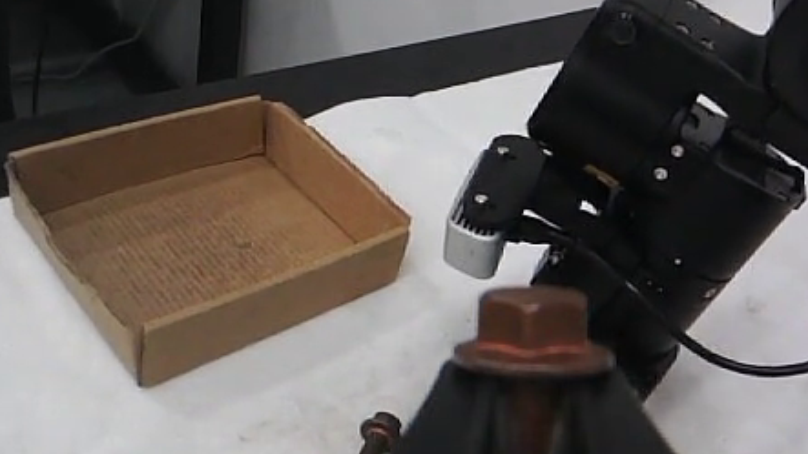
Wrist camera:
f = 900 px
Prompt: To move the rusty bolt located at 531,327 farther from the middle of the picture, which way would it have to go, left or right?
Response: right

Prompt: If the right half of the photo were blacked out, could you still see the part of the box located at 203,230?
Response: yes

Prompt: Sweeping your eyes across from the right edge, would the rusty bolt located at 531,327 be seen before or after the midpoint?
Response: before

